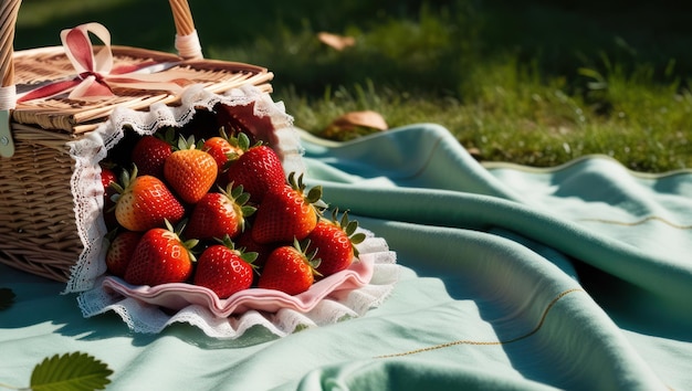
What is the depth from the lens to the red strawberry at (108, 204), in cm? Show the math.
Edges: (105, 166), (109, 231)
Physical size across the line of sight ≈ 3.7 cm
Size in the image = √((109 - 105)² + (231 - 166)²) = 65 px
Focal length ≈ 1010 px
Depth = focal length × physical size / size in the image = 1010 × 3.7 / 65 = 57.5 cm
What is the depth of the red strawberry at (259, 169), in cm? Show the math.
Edges: (233, 185), (277, 155)
Physical size across the line of sight ≈ 3.1 cm
Size in the image = √((277 - 233)² + (185 - 155)²) = 53 px
Depth = focal length × physical size / size in the image = 1010 × 3.1 / 53 = 59.1 cm
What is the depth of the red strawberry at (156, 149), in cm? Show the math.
Edges: (161, 130), (160, 178)
Physical size across the line of sight ≈ 2.8 cm
Size in the image = √((161 - 160)² + (178 - 130)²) = 48 px
Depth = focal length × physical size / size in the image = 1010 × 2.8 / 48 = 58.9 cm
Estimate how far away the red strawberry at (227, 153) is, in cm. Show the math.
Edges: (214, 159), (245, 133)
Physical size across the line of sight ≈ 2.4 cm
Size in the image = √((245 - 214)² + (159 - 133)²) = 40 px
Depth = focal length × physical size / size in the image = 1010 × 2.4 / 40 = 60.6 cm
